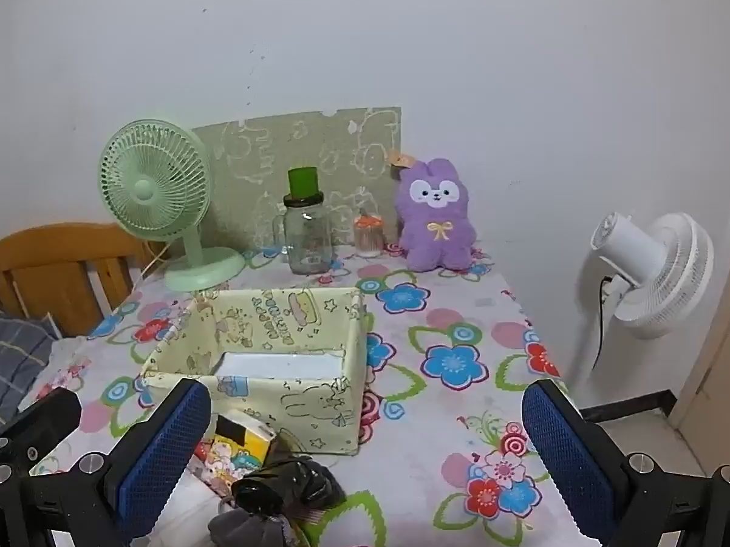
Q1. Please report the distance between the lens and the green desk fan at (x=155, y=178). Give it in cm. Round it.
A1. 51 cm.

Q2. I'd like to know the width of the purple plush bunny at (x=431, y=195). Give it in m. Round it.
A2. 0.12 m.

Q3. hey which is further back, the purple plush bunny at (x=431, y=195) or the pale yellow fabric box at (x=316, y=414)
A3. The purple plush bunny.

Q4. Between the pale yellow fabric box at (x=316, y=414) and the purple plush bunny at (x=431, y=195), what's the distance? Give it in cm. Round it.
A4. 47 cm.

